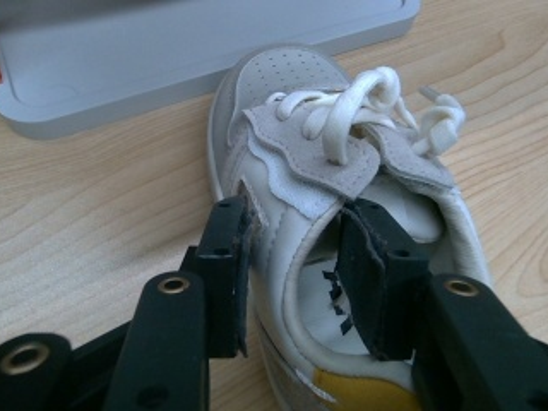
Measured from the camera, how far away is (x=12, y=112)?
0.160 metres

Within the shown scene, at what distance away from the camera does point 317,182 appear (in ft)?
0.316

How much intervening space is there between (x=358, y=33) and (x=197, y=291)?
19.5cm

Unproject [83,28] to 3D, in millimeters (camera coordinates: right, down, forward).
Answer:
(-102, -95, 193)

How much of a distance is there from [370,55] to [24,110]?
0.604 ft

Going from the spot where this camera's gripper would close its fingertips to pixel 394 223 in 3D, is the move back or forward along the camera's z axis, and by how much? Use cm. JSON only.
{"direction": "back", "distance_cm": 2.6}

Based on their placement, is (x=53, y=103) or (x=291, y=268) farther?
(x=53, y=103)

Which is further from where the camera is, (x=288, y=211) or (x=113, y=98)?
(x=113, y=98)

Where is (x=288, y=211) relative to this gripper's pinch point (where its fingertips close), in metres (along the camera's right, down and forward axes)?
(-0.001, -0.006, -0.018)

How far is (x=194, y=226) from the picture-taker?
0.158 m

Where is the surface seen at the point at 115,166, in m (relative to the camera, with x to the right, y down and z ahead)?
(-0.072, -0.018, 0.166)

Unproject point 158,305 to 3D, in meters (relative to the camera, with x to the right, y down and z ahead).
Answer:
(-0.020, 0.017, 0.064)

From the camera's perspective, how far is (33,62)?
17.7 centimetres

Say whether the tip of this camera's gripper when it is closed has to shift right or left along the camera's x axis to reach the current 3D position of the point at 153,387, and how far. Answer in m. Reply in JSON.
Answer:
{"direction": "left", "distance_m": 0.021}

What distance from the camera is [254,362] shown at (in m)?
0.137

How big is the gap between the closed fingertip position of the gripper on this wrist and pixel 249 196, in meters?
0.018

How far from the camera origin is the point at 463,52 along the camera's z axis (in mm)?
232

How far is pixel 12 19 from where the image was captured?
188mm

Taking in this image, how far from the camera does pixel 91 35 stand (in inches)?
7.54

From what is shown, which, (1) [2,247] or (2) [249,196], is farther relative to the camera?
(1) [2,247]

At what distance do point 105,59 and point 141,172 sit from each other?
0.221 ft

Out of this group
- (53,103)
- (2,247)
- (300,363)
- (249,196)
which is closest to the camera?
(300,363)

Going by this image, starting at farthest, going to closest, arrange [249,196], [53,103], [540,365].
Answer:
[53,103]
[249,196]
[540,365]

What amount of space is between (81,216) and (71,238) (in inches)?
0.41

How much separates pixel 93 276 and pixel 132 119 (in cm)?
7.9

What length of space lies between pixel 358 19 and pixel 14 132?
19.3 cm

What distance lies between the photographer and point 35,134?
164 millimetres
